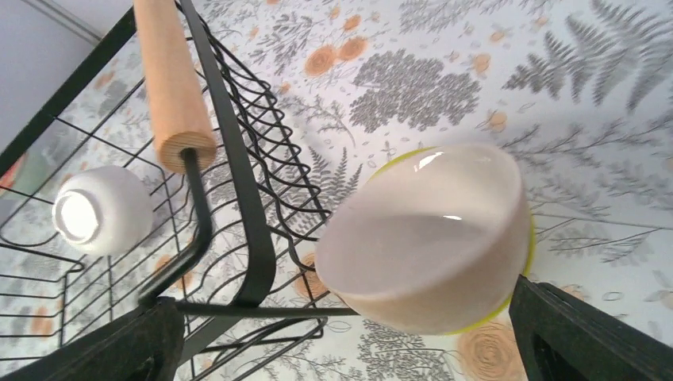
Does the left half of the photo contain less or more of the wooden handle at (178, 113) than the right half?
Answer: More
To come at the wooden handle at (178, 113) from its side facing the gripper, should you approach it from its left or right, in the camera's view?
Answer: Right
